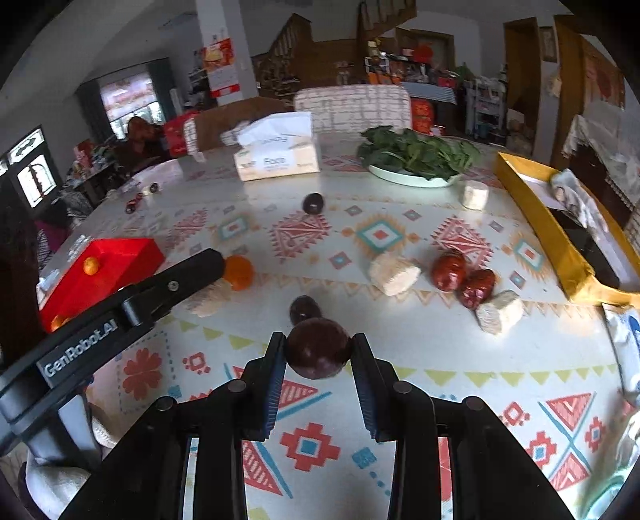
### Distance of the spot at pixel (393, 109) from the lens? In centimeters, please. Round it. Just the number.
66

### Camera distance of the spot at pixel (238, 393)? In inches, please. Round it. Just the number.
3

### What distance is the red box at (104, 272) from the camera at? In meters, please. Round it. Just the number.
0.28

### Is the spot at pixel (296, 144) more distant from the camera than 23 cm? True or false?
True

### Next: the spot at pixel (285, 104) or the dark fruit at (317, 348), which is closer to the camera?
dark fruit at (317, 348)

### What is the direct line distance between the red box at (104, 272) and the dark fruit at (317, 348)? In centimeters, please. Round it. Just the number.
38

